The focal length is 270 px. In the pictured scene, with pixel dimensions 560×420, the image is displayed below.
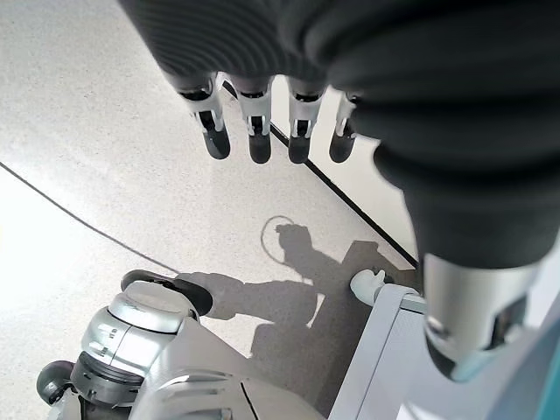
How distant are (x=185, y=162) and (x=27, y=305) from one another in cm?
43.8

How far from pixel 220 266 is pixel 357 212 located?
0.485 m

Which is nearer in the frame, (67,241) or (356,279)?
(67,241)

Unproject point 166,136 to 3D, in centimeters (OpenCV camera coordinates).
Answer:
(-27.2, -23.2, 66.5)

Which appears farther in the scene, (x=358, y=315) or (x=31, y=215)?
(x=358, y=315)

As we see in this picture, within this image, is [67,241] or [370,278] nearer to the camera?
[67,241]

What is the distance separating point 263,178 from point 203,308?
15.31 inches

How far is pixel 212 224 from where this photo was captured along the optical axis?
70.0 cm

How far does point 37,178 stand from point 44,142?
79mm

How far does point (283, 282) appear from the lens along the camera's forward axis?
77.7 centimetres

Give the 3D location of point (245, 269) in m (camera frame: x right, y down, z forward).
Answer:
(-0.087, 0.103, 0.732)

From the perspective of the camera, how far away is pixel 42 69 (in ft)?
1.911

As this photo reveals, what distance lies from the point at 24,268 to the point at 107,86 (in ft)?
1.419

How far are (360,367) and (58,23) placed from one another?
1061 millimetres

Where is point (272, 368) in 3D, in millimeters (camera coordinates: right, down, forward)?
(-13, 376, 737)

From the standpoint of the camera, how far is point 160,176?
2.129 feet

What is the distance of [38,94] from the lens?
0.576 meters

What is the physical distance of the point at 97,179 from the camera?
602 millimetres

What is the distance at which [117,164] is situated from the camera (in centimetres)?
61.9

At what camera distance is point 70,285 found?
1.843ft

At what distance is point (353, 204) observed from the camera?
0.895m
